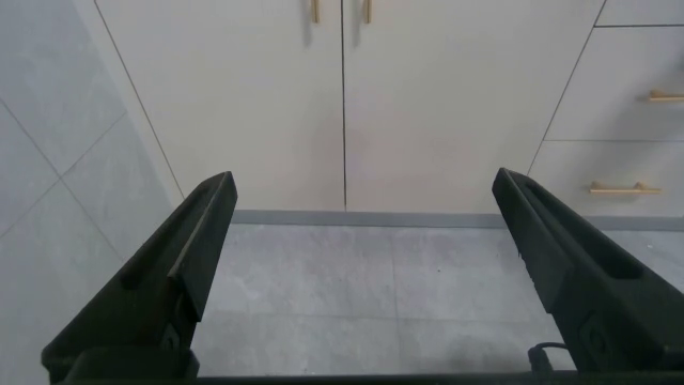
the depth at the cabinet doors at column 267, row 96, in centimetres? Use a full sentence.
Seen from the camera, the cabinet doors at column 267, row 96 lies at a depth of 69.0 cm.
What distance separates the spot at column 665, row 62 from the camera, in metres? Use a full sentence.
The spot at column 665, row 62 has a depth from the camera of 0.623 m.
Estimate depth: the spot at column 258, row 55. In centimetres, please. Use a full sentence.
The spot at column 258, row 55 sits 62.9 cm from the camera.
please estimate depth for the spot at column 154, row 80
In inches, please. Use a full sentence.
The camera is separated from the spot at column 154, row 80 by 26.3 in.
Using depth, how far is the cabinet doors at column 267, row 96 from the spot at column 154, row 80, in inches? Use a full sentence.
The distance from the cabinet doors at column 267, row 96 to the spot at column 154, row 80 is 8.6 in.
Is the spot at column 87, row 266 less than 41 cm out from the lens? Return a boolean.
false
